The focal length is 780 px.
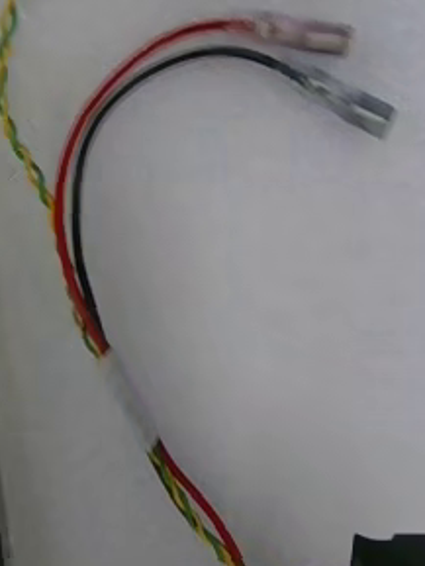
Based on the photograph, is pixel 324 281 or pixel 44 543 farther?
pixel 44 543

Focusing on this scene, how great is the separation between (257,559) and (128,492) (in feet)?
0.111

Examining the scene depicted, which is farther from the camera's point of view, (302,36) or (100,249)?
(100,249)

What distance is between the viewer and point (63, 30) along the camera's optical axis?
0.449ft

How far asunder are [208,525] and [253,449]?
0.075 feet

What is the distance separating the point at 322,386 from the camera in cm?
16.7

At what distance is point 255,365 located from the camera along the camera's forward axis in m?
0.166

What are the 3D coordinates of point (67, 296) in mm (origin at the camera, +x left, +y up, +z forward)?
(30, -3, 160)

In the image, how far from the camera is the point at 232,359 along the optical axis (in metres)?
0.165

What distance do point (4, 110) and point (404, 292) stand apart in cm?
8.6

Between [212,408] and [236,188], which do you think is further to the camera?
[212,408]

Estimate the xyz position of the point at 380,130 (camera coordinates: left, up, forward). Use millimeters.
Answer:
(-31, 28, 143)

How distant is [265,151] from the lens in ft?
0.478

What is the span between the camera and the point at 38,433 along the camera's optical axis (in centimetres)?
17.5

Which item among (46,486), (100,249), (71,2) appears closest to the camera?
(71,2)

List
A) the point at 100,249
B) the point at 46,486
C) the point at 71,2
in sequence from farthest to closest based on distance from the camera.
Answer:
the point at 46,486 → the point at 100,249 → the point at 71,2

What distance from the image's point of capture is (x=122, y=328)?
0.163 m

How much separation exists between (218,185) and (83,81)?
32 millimetres

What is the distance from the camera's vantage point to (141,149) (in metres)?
0.146

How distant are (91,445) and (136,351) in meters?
0.026

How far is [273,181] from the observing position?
5.84 inches

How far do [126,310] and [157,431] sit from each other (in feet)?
0.098

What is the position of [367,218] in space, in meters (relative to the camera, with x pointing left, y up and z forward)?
(-0.030, 0.013, 0.151)
